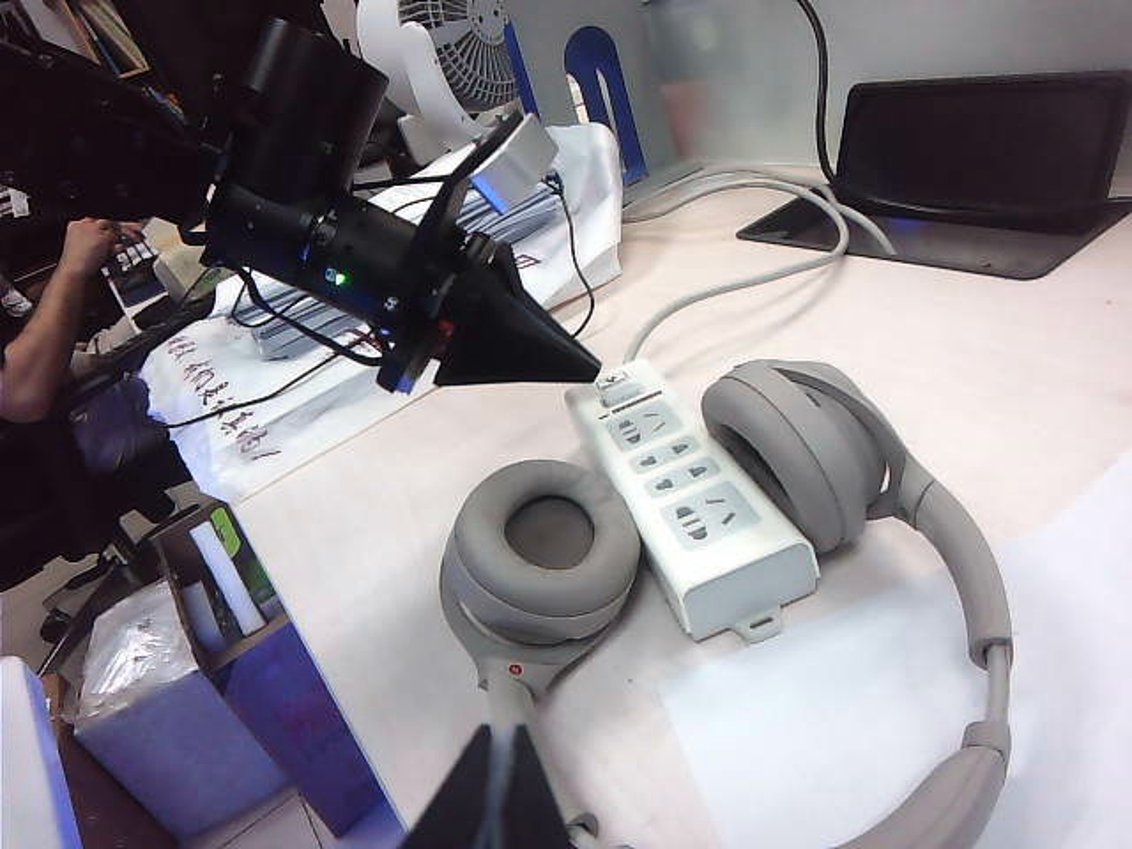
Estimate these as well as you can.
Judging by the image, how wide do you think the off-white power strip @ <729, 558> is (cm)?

approximately 5.3 centimetres

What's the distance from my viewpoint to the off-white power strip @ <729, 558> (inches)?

approximately 12.3 inches

